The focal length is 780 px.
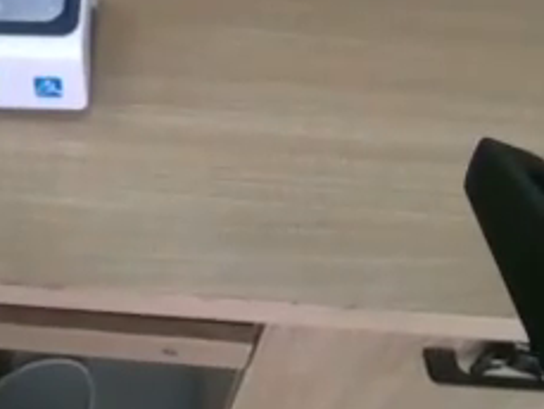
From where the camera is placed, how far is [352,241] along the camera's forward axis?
0.488 meters

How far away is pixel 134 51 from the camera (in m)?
0.538

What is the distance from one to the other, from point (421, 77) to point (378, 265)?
15.3cm

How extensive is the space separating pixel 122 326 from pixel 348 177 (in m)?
0.181

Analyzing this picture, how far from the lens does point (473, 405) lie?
0.664 metres

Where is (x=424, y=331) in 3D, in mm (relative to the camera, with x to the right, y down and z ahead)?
(86, 75, 487)

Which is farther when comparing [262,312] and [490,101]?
[490,101]

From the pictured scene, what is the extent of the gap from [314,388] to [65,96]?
0.312 meters

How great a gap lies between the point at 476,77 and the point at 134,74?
0.233 meters

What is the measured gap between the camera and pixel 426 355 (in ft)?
1.796

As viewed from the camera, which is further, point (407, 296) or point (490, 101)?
point (490, 101)

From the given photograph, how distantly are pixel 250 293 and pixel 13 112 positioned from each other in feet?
0.646

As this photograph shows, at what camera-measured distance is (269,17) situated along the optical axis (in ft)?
1.882

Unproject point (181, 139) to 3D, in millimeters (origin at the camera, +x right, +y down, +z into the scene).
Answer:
(-59, -42, 506)

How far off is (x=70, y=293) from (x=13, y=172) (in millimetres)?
91

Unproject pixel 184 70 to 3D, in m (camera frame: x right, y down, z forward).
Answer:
(-0.061, -0.092, 0.536)

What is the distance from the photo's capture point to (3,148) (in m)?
0.479

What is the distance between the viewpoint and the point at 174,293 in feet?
1.468

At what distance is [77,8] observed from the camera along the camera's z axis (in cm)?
47.1

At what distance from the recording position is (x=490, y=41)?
1.946ft
